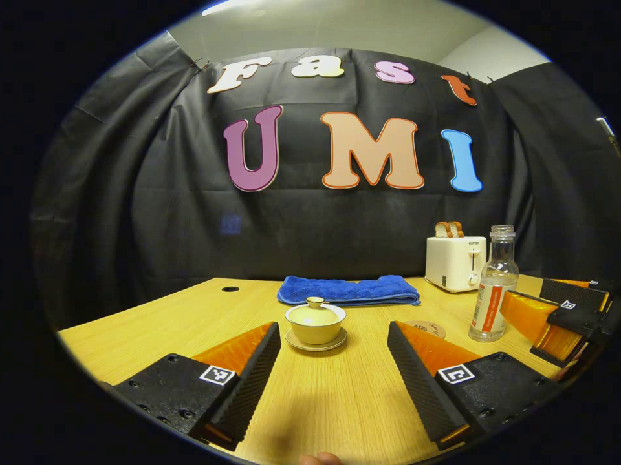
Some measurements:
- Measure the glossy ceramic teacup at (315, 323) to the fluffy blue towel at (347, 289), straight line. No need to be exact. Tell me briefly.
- Around 23 cm, point to point.
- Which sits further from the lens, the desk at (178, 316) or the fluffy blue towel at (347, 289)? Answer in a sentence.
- The farther one is the fluffy blue towel.
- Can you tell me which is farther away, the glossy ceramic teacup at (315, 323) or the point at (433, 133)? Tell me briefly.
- the point at (433, 133)
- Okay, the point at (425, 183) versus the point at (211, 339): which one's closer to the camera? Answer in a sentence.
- The point at (211, 339) is nearer.
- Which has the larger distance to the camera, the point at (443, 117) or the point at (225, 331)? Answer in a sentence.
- The point at (443, 117) is further away.
